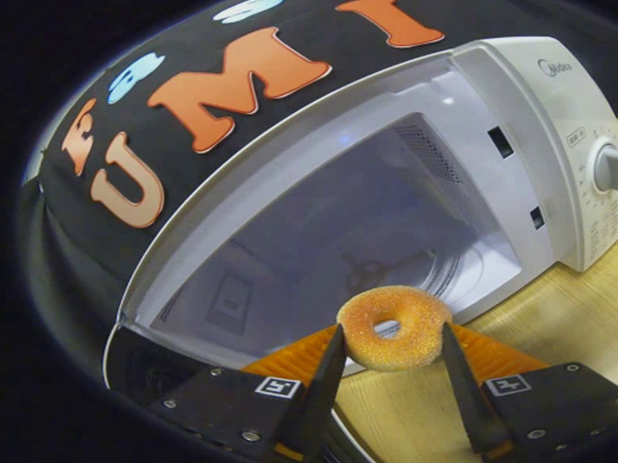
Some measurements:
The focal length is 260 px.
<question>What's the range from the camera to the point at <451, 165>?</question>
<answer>4.9 in.</answer>
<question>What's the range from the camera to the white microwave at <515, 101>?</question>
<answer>2.9 in.</answer>
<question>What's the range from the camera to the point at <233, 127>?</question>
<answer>20.8 in.</answer>
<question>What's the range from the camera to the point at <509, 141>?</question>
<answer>3.8 in.</answer>
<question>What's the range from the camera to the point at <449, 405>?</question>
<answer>5.5 in.</answer>
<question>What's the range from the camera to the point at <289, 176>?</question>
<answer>4.7 in.</answer>
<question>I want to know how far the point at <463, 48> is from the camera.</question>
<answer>3.0 in.</answer>
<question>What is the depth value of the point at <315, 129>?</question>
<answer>4.2 in.</answer>
